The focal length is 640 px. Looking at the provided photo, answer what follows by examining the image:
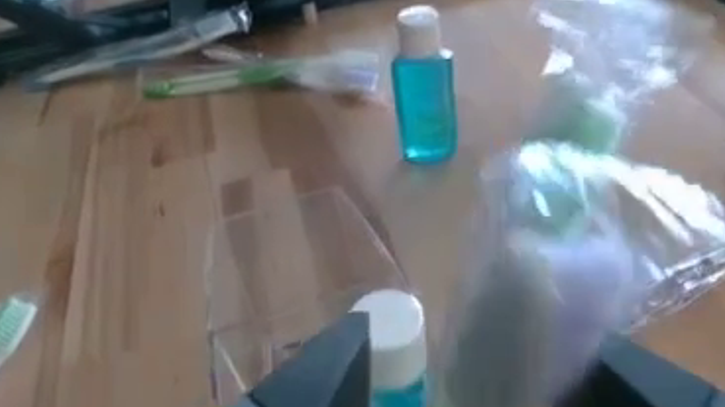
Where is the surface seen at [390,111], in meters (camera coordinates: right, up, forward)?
(0.020, 0.064, 0.446)

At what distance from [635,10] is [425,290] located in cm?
33.3

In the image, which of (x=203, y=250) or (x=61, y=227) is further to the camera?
(x=61, y=227)

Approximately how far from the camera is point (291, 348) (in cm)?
30.4

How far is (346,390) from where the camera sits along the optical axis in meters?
0.081

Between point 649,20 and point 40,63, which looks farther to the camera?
point 40,63

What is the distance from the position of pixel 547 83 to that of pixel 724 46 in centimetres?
13.6

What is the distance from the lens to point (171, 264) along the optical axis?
361 mm

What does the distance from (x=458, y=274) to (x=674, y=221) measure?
11.8 centimetres

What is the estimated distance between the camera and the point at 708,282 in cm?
28.7

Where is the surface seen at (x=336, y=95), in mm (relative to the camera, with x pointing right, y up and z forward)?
(-17, 78, 470)

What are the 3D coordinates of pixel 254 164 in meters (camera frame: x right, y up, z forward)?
(-0.069, 0.025, 0.422)

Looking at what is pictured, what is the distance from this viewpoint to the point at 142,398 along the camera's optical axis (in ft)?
0.970

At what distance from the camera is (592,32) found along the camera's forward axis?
488 millimetres

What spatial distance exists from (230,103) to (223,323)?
0.212 meters

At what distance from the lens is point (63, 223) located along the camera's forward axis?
0.404 meters

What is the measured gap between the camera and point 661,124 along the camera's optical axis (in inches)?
15.33

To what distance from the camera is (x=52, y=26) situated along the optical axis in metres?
0.551

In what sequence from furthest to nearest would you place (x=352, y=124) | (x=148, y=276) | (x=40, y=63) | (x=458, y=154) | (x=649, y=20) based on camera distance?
(x=40, y=63)
(x=649, y=20)
(x=352, y=124)
(x=458, y=154)
(x=148, y=276)

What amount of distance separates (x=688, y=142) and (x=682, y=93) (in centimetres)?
5.6

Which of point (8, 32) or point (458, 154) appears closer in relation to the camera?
point (458, 154)

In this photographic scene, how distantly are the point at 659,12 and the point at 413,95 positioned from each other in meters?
0.260

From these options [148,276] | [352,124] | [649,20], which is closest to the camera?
[148,276]
